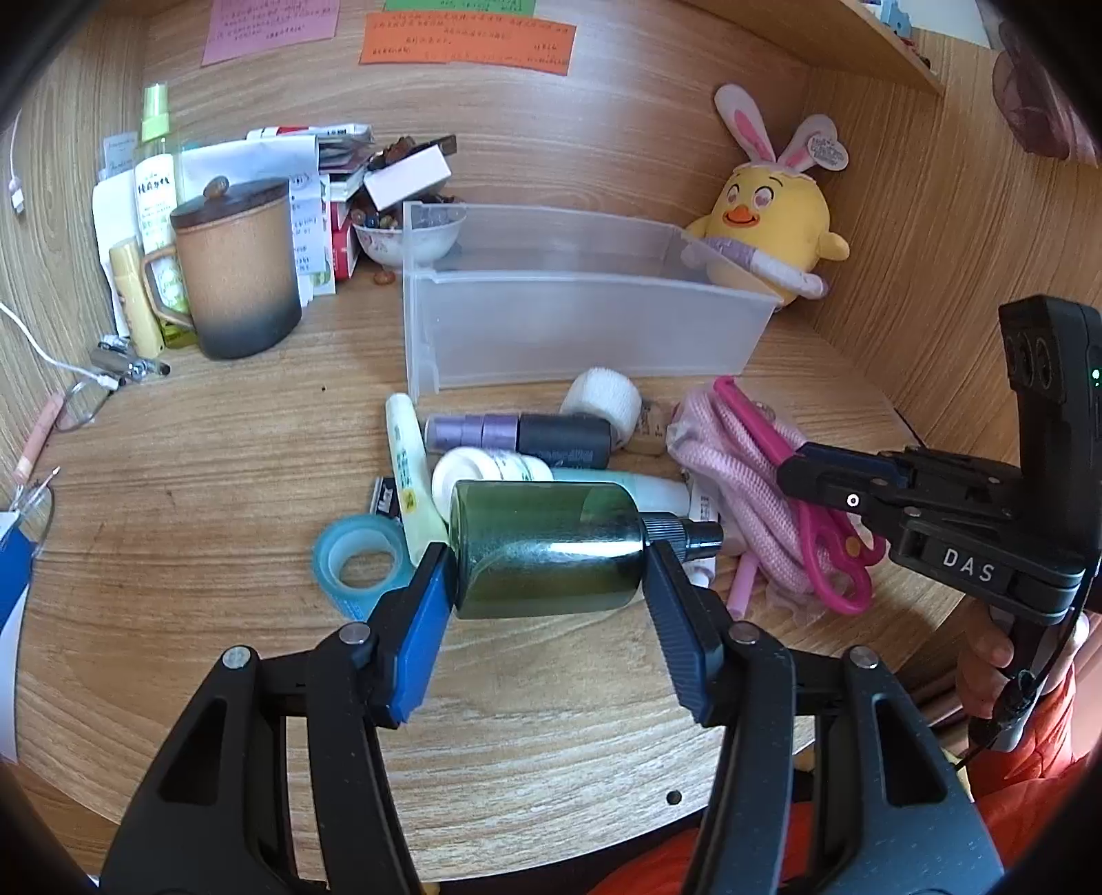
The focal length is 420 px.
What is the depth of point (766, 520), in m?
0.164
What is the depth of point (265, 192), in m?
0.178
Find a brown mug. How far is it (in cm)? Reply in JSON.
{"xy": [235, 246], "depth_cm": 18.3}
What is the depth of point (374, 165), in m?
0.302
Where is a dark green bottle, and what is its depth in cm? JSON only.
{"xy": [537, 548], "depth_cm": 10.6}
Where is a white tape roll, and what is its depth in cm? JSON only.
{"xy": [603, 393], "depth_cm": 20.1}
